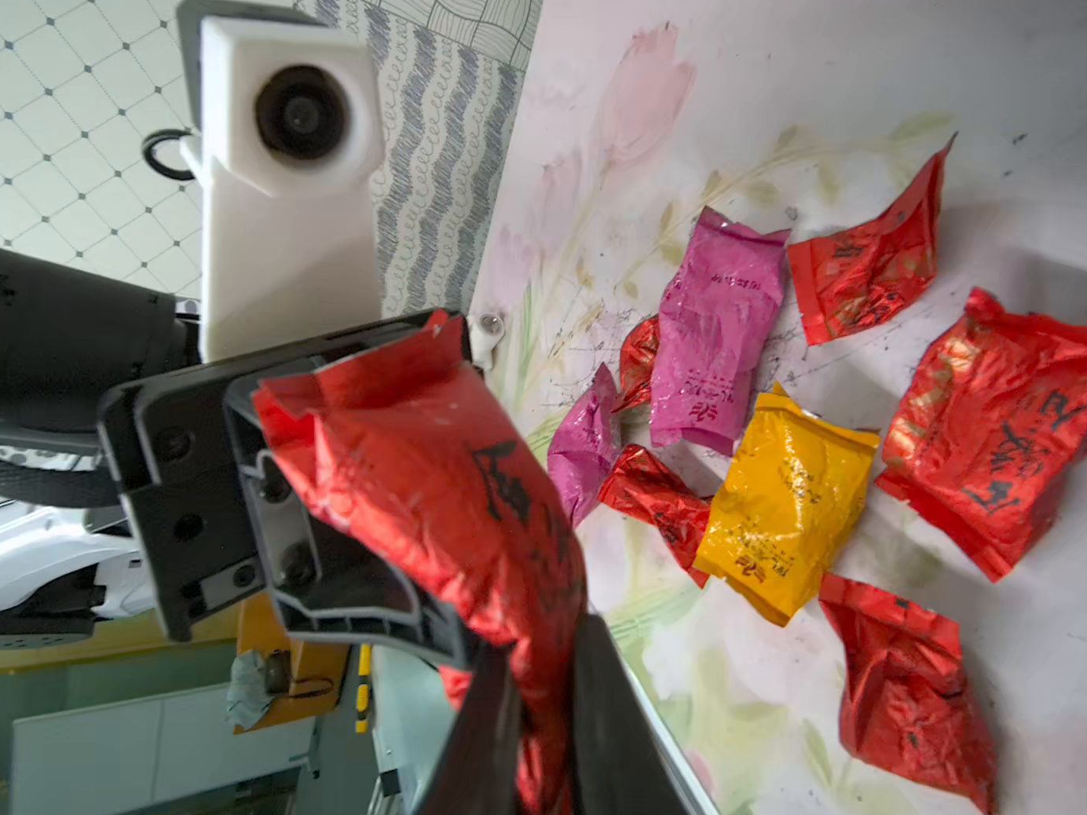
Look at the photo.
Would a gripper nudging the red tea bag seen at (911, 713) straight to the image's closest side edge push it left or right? Right.
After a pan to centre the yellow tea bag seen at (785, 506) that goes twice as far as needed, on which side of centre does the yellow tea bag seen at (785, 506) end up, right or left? Left.
